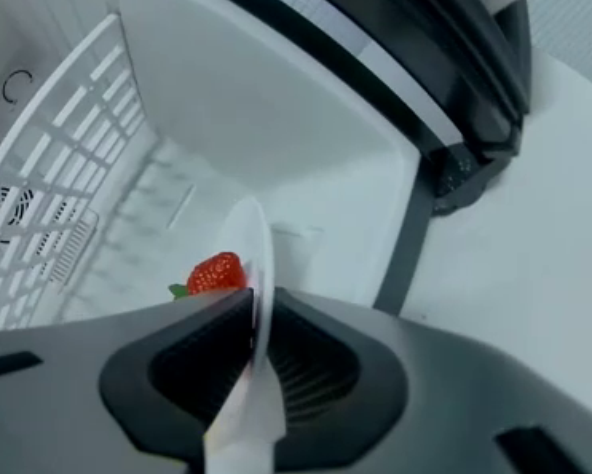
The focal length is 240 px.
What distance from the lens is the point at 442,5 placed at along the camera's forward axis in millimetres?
52

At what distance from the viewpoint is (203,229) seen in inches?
10.45

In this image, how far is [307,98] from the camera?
100 millimetres

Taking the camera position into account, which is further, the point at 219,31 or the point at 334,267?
the point at 334,267

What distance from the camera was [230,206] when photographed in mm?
275

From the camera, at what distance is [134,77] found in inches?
5.05

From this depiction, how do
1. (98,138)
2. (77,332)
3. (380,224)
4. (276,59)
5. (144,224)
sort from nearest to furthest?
(77,332) < (276,59) < (380,224) < (98,138) < (144,224)

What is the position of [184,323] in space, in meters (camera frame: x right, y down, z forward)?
(-0.036, 0.030, 0.077)

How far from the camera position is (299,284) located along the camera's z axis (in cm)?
14.1

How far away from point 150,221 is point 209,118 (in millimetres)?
148

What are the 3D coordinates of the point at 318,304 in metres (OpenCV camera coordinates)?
(0.009, 0.027, 0.101)

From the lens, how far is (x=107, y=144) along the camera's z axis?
0.526 ft

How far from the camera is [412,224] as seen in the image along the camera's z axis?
0.115 meters

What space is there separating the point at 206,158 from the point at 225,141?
76 mm

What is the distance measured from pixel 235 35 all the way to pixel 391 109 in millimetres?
83

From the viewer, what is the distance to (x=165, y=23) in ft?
0.243

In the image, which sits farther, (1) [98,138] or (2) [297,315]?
(1) [98,138]

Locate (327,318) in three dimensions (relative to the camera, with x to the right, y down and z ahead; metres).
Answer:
(0.011, 0.029, 0.088)

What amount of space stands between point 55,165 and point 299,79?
6.43 inches

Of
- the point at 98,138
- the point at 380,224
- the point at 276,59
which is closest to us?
the point at 276,59

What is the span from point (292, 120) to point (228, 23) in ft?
0.201

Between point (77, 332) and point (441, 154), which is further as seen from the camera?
point (441, 154)

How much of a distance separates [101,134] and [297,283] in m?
0.183
